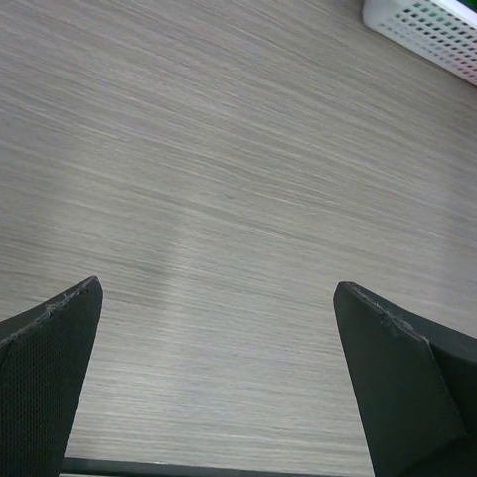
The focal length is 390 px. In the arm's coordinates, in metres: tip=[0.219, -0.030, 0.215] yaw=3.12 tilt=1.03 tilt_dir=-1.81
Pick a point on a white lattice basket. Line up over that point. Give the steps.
White lattice basket: at (442, 30)
Where the gripper would land: (143, 286)
Offset right in the image ≈ 0.294 m
Offset up in the image ≈ 0.265 m
Image right, in the arm's axes = (cos(yaw), sin(yaw)) = (cos(3.12), sin(3.12)) = (-1.000, 0.022)
Image up, in the arm's axes = (-sin(yaw), cos(yaw)) = (-0.022, -1.000)
Move = offset right · image right + offset up · image up = 0.294 · (-1.000, 0.022) + 0.265 · (-0.022, -1.000) = (-0.300, -0.259) m
New position = tip + move = (0.219, -0.030) + (-0.300, -0.259) = (-0.081, -0.289) m
Distance to move = √((-0.300)² + (-0.259)²) = 0.396 m
Lined up already (within 0.02 m)? 0.396 ≥ 0.02, so no
